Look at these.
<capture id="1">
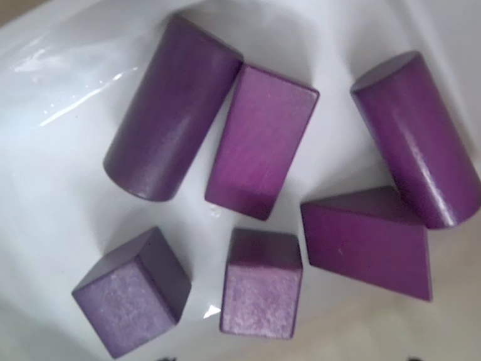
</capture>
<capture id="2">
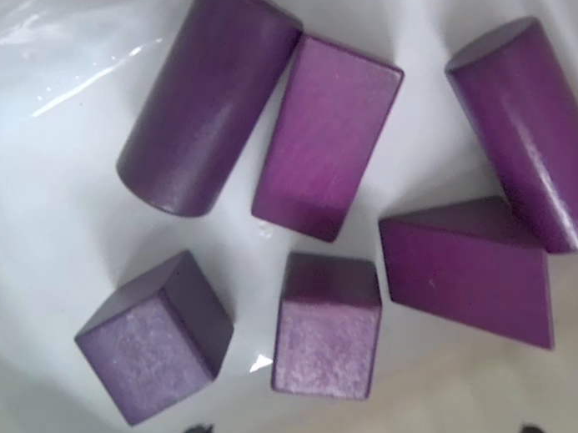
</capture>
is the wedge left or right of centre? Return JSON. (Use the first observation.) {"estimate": "right"}
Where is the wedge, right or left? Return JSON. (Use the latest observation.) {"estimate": "right"}
